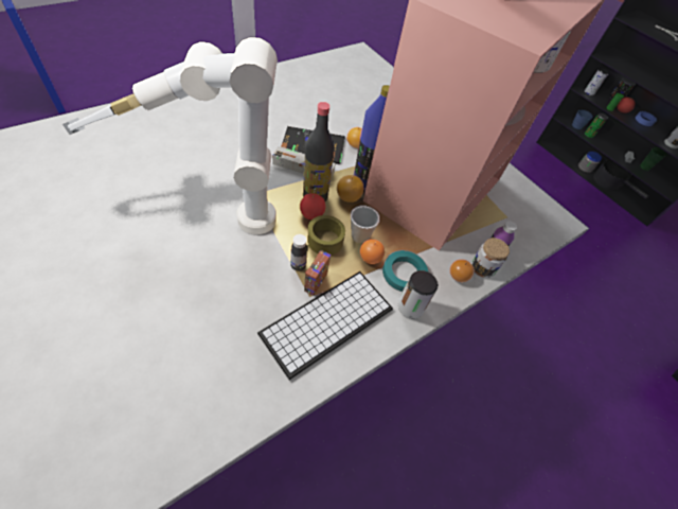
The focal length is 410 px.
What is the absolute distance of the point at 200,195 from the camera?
1148 mm

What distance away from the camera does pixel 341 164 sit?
1286 millimetres

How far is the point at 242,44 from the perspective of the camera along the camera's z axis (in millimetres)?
760

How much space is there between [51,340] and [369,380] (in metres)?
1.086

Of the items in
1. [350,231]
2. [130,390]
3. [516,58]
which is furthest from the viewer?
[350,231]

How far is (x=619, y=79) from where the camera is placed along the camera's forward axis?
230.5 cm

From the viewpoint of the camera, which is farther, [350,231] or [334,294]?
[350,231]

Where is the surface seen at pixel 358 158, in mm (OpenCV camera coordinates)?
(56, -274, 1167)

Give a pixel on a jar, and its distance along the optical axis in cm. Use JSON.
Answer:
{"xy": [489, 258], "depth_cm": 102.8}

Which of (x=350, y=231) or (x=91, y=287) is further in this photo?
(x=350, y=231)

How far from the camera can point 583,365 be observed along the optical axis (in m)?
1.750

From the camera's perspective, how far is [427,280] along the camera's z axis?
0.915 metres

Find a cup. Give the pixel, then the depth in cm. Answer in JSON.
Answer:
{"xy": [363, 220], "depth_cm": 111.6}

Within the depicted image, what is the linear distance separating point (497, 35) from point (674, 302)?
1.984 m

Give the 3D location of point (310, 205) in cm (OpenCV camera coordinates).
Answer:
(-7.5, -13.1, 108.9)

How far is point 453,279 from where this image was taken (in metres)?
1.062

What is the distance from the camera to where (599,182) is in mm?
2454

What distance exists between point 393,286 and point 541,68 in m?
0.598

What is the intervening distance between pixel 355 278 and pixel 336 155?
1.516 ft

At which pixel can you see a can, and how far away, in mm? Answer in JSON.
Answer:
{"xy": [417, 294], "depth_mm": 901}
